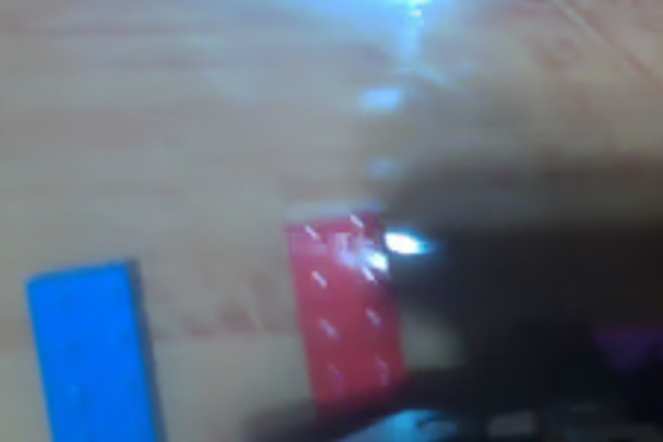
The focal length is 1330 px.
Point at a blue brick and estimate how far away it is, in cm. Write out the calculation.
Location: (83, 299)
Edge pixels: (51, 419), (158, 402)
Apparent size = sqrt((158 - 51)^2 + (419 - 402)^2) = 108 px
Actual size: about 1.8 cm
Distance = focal length * actual size / apparent size = 1330 * 1.8 / 108 = 22.2 cm
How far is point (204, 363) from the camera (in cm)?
22.8
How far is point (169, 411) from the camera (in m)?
0.228
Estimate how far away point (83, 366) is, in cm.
21.8
